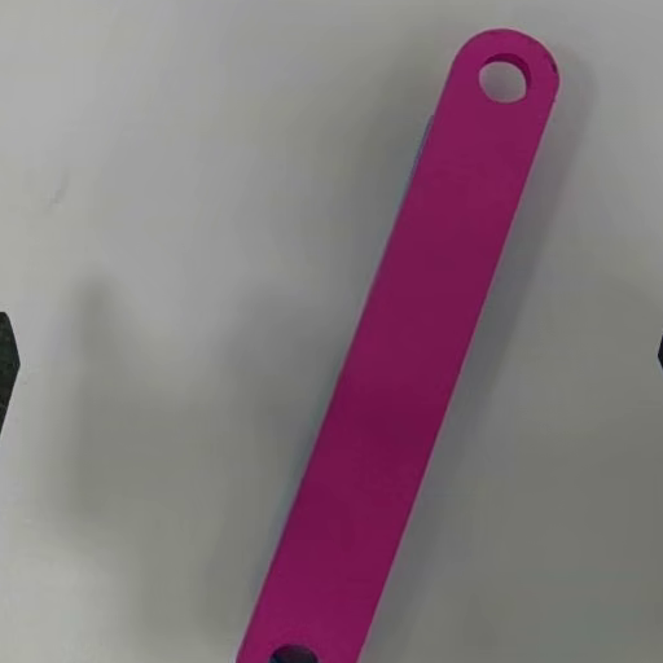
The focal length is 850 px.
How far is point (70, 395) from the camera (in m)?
0.17
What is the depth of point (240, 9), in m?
0.17
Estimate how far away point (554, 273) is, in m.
0.17
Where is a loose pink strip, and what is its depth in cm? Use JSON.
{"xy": [404, 378], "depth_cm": 15.0}
